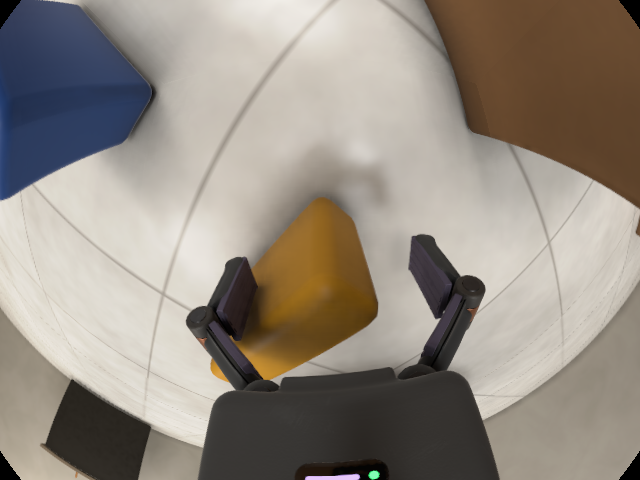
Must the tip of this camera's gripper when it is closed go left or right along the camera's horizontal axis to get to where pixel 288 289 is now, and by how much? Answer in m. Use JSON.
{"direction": "left", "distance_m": 0.021}

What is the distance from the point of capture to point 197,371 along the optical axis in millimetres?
336

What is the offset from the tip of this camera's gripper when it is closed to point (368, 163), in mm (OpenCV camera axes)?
(29, -68, 21)

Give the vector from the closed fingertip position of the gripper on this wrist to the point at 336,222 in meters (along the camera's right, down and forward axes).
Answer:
(0.003, -0.024, 0.000)

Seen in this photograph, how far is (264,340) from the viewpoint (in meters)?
0.10

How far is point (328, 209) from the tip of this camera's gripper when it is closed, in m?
0.03

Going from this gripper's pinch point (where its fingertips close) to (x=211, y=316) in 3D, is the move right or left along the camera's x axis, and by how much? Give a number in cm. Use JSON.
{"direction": "left", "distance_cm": 5.4}

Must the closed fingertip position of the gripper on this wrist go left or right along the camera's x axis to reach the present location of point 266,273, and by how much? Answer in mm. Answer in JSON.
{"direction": "left", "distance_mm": 41}

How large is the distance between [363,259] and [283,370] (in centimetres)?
8.0

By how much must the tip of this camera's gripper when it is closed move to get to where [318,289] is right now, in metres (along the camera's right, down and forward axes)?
(-0.007, 0.006, -0.047)

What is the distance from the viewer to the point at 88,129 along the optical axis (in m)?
0.07

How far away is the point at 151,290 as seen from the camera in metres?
0.23

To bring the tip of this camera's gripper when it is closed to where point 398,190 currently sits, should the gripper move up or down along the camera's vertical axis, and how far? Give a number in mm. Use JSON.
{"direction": "up", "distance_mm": 51}

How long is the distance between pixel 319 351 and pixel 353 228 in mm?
81

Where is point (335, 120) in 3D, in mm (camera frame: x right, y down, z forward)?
(10, -80, 141)

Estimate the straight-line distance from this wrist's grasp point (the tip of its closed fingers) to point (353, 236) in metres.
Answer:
0.02

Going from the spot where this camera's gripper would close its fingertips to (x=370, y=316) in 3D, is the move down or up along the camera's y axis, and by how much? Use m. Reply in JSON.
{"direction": "down", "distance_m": 0.020}

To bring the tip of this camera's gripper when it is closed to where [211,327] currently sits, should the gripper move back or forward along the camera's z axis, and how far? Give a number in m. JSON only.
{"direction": "back", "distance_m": 0.049}

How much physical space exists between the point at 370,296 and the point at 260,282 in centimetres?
7.7

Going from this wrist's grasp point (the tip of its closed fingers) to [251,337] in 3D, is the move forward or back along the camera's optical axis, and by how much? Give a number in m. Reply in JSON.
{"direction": "back", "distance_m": 0.027}
